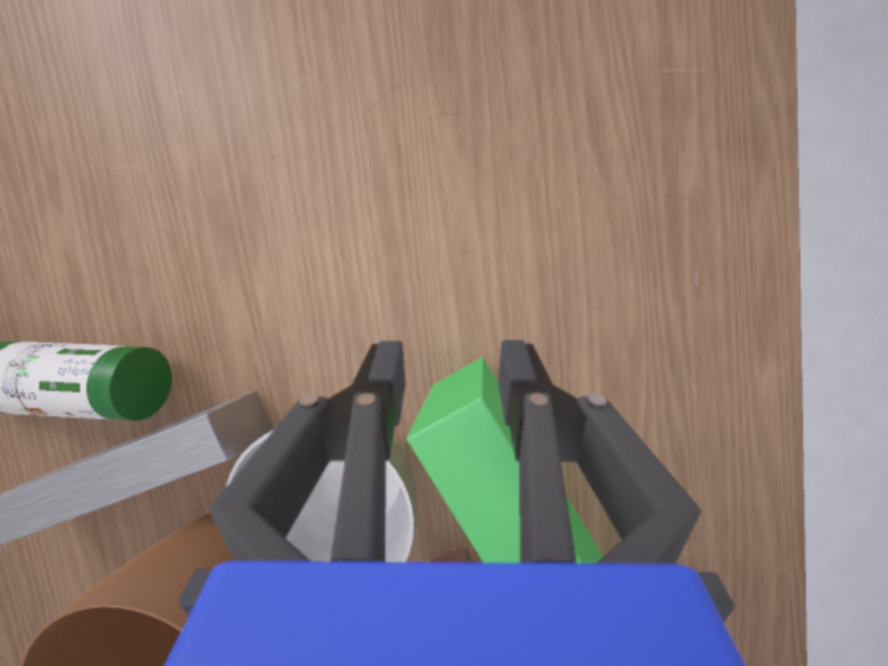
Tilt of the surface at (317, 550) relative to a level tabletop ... 67°
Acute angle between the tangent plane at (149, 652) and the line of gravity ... 6°
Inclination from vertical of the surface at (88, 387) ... 83°
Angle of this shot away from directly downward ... 10°
